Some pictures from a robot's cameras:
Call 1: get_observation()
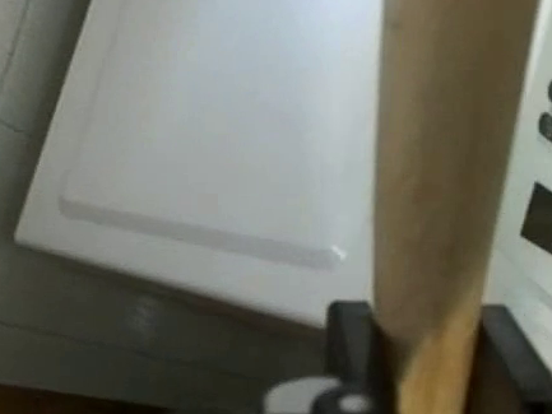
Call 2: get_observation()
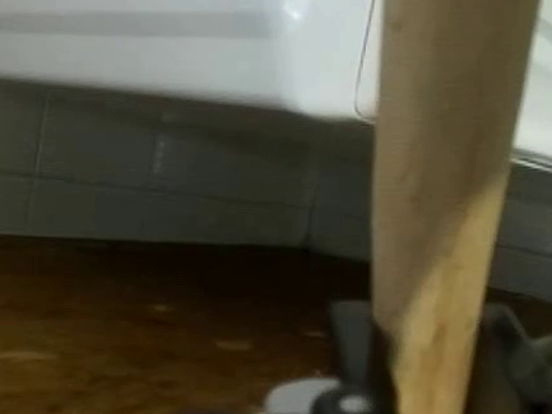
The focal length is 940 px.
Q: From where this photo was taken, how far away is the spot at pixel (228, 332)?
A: ~33.4 centimetres
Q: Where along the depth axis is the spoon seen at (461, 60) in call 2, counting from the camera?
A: ~12.7 centimetres
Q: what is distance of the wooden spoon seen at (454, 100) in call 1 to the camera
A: ~13.0 centimetres
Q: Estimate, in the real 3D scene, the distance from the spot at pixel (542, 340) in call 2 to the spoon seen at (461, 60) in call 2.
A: ~38.4 centimetres
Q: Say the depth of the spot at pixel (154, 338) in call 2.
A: ~29.9 centimetres
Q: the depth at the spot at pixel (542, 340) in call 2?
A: ~48.3 centimetres
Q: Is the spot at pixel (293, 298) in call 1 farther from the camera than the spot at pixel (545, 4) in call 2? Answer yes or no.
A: yes
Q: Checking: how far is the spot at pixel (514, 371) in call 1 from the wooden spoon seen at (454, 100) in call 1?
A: ~4.3 centimetres
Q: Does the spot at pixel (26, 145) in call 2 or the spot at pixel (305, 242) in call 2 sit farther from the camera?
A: the spot at pixel (305, 242) in call 2
